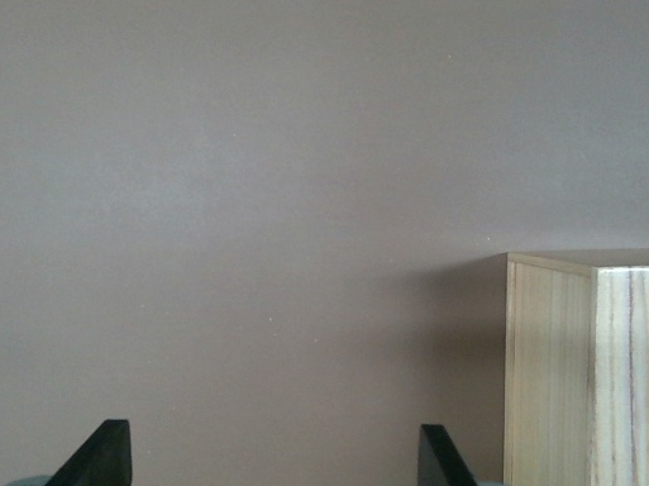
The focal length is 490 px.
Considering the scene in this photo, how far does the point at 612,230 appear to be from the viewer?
0.639 m

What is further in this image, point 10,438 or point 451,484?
point 10,438

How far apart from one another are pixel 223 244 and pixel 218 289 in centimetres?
5.9

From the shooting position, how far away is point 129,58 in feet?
2.069

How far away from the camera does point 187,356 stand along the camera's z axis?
645 millimetres

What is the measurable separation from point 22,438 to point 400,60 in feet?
2.363

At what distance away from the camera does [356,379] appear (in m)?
0.646

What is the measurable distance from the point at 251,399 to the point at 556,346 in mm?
380

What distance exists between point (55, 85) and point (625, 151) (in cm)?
73.7

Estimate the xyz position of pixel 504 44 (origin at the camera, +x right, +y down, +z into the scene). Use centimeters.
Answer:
(22.4, -24.7, 63.1)

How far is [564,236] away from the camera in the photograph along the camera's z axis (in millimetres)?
639

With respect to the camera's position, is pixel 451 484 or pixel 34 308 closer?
pixel 451 484

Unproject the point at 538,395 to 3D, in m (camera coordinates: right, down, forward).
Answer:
(0.239, 0.171, 0.548)

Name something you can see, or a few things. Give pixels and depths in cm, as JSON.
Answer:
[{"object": "box", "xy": [619, 387], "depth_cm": 43.2}]

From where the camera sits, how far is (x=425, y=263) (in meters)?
0.641

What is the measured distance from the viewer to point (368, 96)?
633mm

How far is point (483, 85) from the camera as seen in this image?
2.076ft
